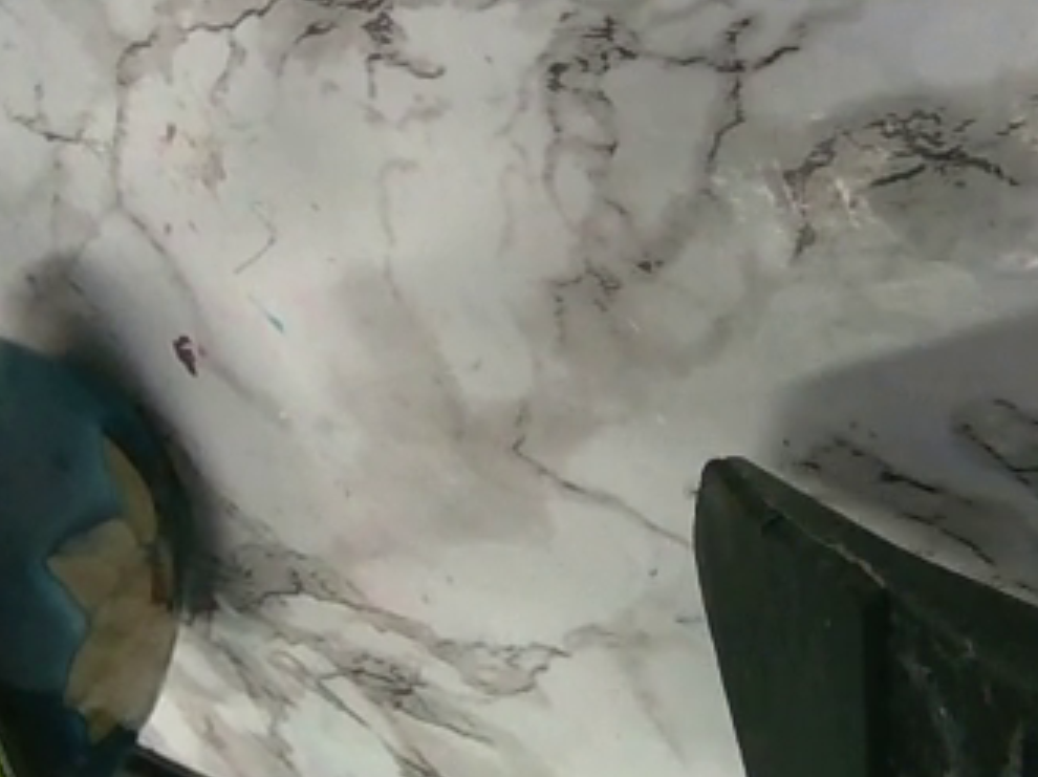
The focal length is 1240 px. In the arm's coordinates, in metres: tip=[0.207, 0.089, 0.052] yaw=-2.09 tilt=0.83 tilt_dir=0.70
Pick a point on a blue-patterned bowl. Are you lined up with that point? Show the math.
Blue-patterned bowl: at (70, 624)
Going straight down, the gripper lands at: (550, 335)
Offset right in the picture ≈ -0.073 m
Offset up in the picture ≈ -0.080 m
Picture right, in the arm's axes = (cos(yaw), sin(yaw)) = (cos(-2.09), sin(-2.09)) = (-0.496, -0.868)
Picture up, in the arm's axes = (-sin(yaw), cos(yaw)) = (0.868, -0.496)
Move = offset right * picture right + offset up * picture up = -0.073 * (-0.496, -0.868) + (-0.080) * (0.868, -0.496) = (-0.033, 0.103) m
Target = tip + move = (0.207, 0.089) + (-0.033, 0.103) = (0.174, 0.192) m
Distance to move = sqrt((-0.033)^2 + 0.103^2) = 0.108 m
Lined up (within 0.02 m)? 0.108 >= 0.02, so no
